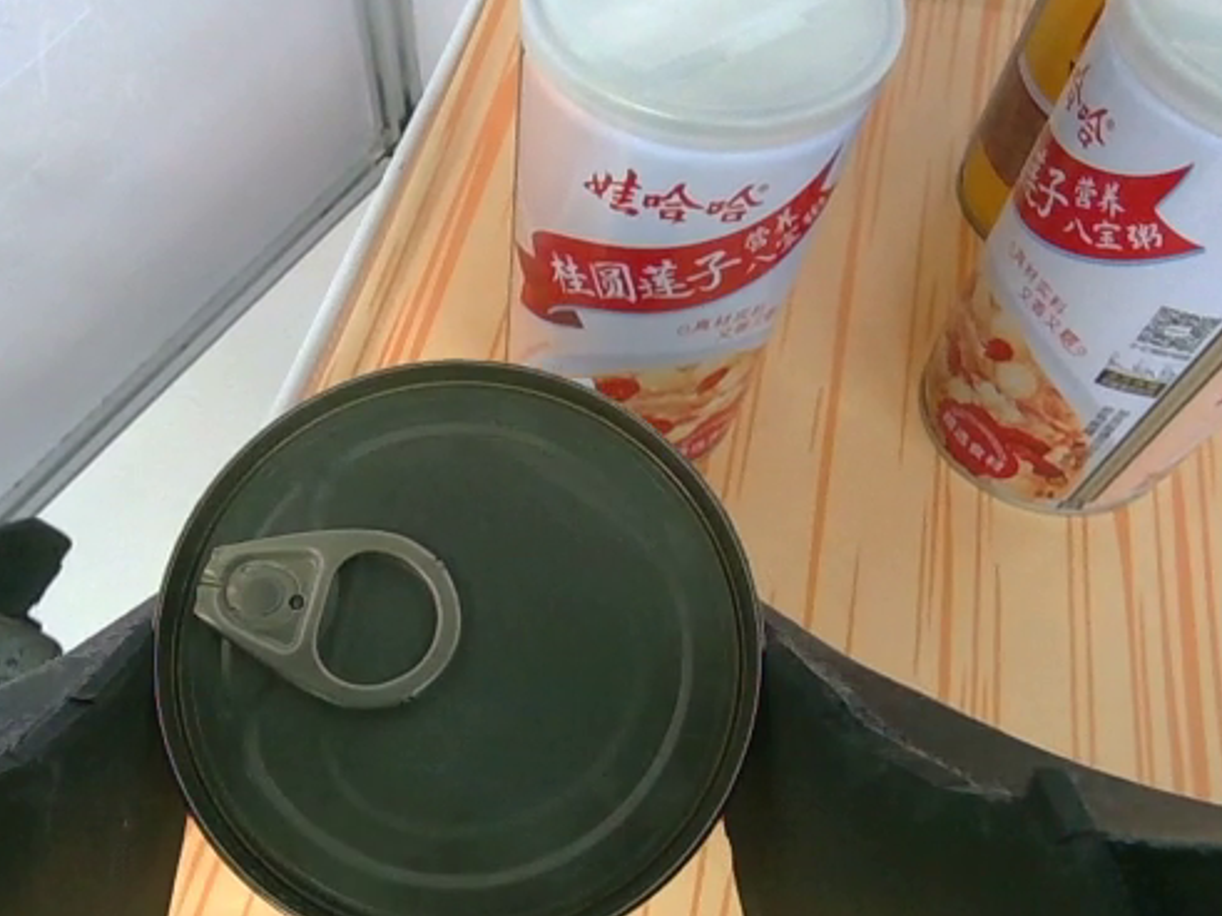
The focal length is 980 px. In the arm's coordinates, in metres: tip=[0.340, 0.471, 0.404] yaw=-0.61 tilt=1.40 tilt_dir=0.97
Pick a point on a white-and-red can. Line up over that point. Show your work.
White-and-red can: pixel (708, 48)
Where the gripper would land: (458, 607)
Gap right in the image ≈ 0.043 m
Gap up in the image ≈ 0.082 m
Image right, in the arm's axes = (cos(yaw), sin(yaw)) = (cos(-0.61), sin(-0.61)) = (0.820, -0.573)
Image up, in the arm's axes = (-sin(yaw), cos(yaw)) = (0.573, 0.820)
Move = gap right × image right + gap up × image up = 0.043 × (0.820, -0.573) + 0.082 × (0.573, 0.820) = (0.082, 0.043) m
Target = tip + move = (0.340, 0.471) + (0.082, 0.043) = (0.422, 0.514) m
Distance to move = √(0.082² + 0.043²) = 0.093 m
Lined up to begin with (within 0.02 m)? 0.093 ≥ 0.02, so no
